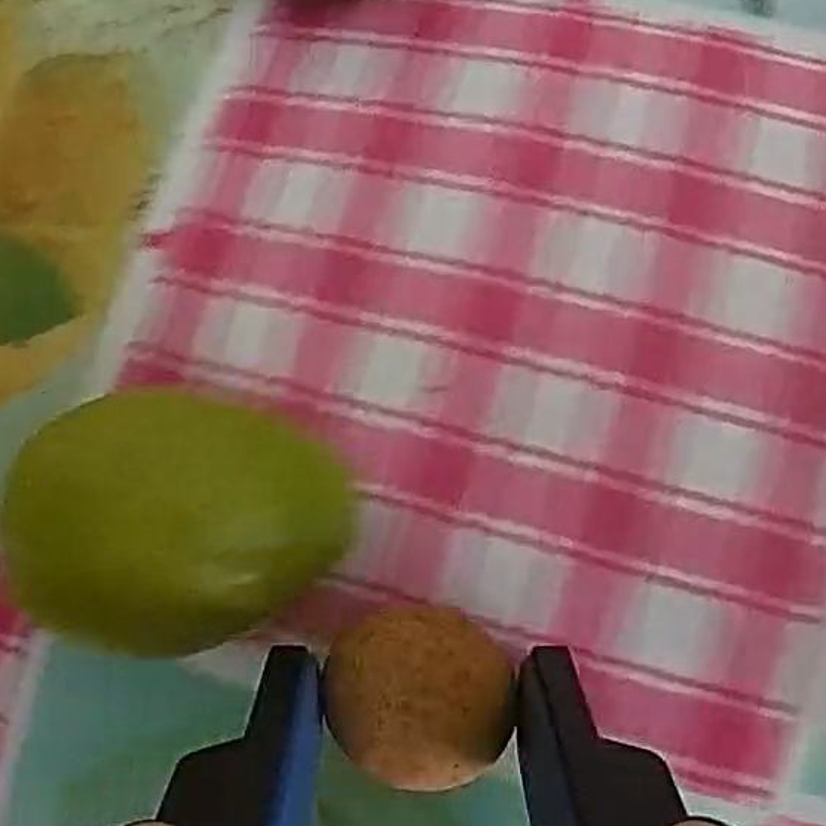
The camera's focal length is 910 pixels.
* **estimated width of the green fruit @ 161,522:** 4.7 centimetres
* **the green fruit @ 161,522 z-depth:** 11.6 centimetres
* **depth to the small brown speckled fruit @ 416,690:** 11.0 centimetres
